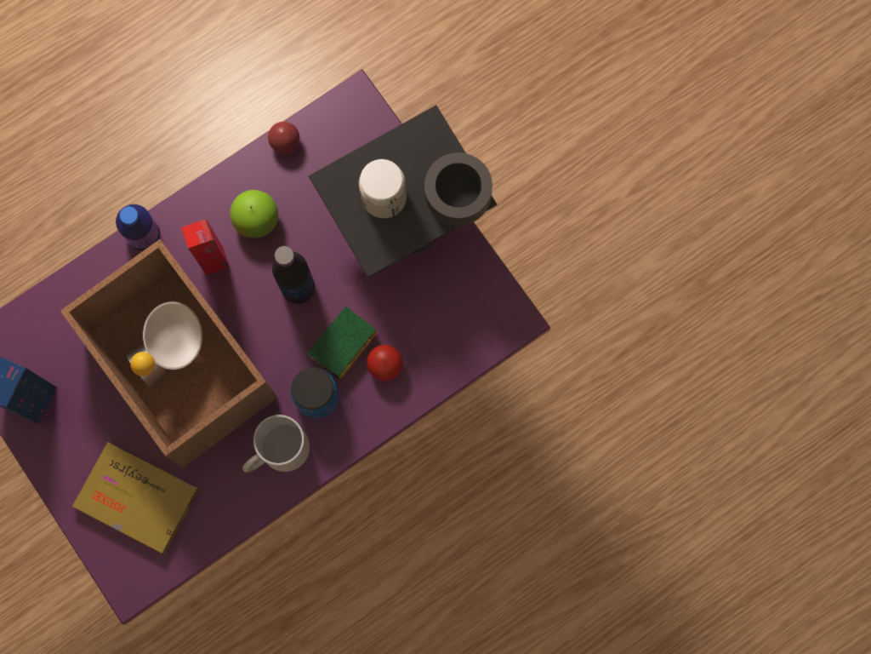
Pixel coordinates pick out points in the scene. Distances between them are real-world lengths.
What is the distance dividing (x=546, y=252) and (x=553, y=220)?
0.077 metres

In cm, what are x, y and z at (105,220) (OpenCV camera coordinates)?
(-75.0, -24.2, 342.7)

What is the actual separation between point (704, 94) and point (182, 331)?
148.9cm

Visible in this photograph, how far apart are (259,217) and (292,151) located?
154 mm

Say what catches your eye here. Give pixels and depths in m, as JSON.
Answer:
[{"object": "sponge", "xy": [342, 342], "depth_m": 2.598}]

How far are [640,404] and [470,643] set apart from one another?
0.640 metres

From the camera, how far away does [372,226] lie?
2.509 metres

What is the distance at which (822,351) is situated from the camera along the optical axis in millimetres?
3353

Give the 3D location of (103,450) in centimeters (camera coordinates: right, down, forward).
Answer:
(-56.7, 21.0, 257.6)

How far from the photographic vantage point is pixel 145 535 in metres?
2.546

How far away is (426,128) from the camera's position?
2543 mm

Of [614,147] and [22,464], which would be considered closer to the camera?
[22,464]

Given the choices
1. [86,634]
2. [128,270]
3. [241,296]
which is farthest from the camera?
[86,634]

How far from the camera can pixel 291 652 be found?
3.234m

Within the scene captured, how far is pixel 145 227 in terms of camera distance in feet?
8.474

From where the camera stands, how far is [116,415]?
2.612 metres

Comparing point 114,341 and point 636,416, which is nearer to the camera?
point 114,341

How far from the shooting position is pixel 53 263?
3408 millimetres
